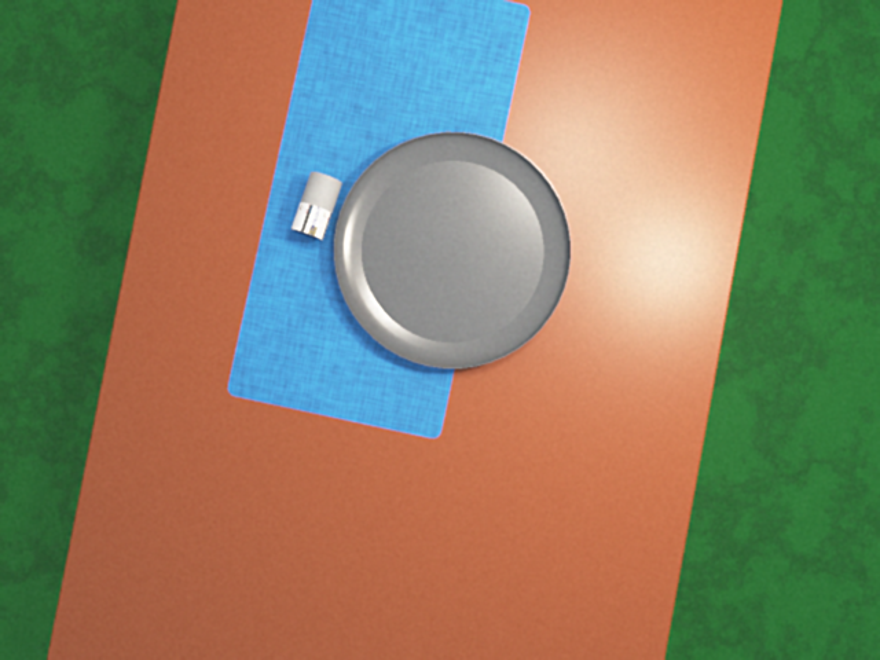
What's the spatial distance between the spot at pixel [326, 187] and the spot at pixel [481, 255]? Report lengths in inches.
6.7 in
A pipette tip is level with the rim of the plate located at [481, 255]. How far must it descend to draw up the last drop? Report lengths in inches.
0.7 in
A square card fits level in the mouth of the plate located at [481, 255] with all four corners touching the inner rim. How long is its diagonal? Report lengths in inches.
9.3 in
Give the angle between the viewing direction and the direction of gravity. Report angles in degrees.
2°
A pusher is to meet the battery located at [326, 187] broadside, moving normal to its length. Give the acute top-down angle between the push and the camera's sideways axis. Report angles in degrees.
22°
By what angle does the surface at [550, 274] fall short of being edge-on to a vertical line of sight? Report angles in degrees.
72°
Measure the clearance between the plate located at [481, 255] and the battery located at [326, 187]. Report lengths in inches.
0.3 in
